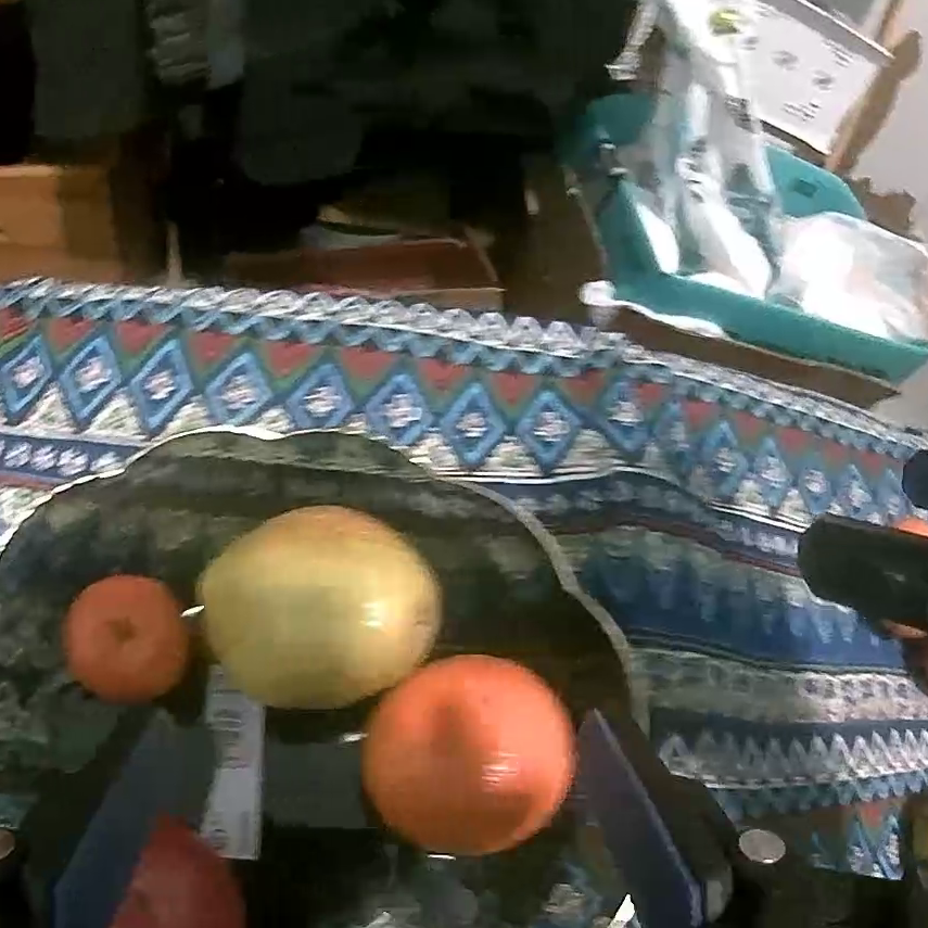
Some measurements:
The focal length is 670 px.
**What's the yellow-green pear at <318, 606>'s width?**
Looks like 7.5 cm.

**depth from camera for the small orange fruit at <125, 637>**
Maybe 20.9 cm.

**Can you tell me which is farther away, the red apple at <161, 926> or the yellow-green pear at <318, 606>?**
The yellow-green pear lies farther out.

